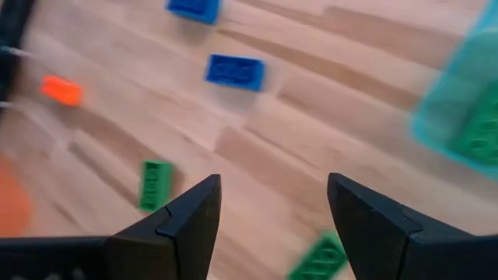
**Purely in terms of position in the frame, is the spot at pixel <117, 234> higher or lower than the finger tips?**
In the frame, the spot at pixel <117, 234> appears lower than the finger tips.

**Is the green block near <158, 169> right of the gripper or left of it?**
To line up with the green block near <158, 169>, the gripper must shift left.

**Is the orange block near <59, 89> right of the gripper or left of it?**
To line up with the orange block near <59, 89>, the gripper must shift left.

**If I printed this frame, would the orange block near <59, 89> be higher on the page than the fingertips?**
Yes.

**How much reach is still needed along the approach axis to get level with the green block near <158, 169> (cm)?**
Looking down the gripper's axis, the fingertips are behind the green block near <158, 169> by 19.1 centimetres.

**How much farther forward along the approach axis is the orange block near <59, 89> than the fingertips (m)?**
The approach depth from the fingertips to the orange block near <59, 89> is about 0.307 metres.

